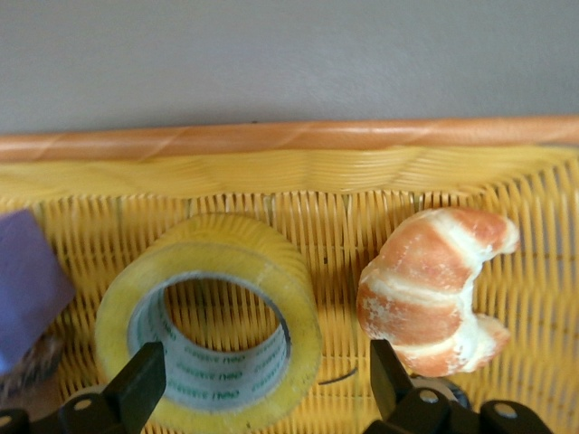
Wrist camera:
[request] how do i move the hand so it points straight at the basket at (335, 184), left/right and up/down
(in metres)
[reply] right: 0.033; up: 0.075
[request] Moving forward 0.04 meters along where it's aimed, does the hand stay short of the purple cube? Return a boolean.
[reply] False
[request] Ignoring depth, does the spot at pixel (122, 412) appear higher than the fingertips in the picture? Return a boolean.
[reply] False
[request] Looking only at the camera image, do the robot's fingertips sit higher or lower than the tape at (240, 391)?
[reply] Higher
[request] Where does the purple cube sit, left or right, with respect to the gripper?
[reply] left
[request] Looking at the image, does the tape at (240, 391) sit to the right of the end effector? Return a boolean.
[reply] False
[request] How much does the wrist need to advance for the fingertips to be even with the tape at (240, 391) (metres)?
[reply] 0.026
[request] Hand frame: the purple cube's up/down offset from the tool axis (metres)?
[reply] up: 0.019
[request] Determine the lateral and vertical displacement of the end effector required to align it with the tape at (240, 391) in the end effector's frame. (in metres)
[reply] left: 0.018; down: 0.040
